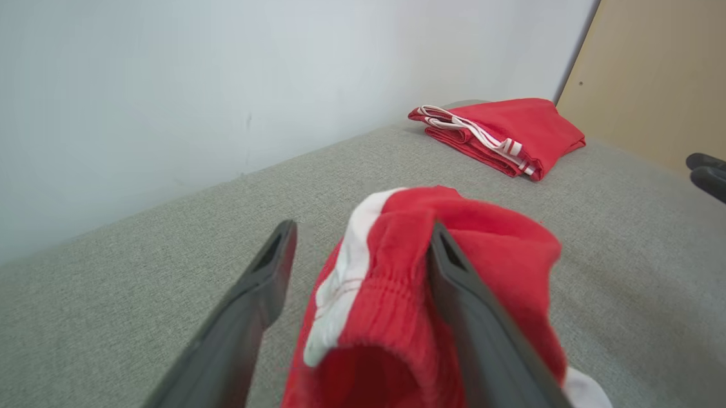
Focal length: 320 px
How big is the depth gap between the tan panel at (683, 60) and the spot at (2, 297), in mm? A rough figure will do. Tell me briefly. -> Around 723 millimetres deeper.
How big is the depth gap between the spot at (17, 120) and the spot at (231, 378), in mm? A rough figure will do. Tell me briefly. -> Around 226 millimetres deeper.
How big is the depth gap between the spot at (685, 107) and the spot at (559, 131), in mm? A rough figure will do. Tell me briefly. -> Around 513 millimetres deeper.
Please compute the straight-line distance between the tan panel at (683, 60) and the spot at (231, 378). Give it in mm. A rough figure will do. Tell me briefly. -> Straight line: 1405 millimetres.
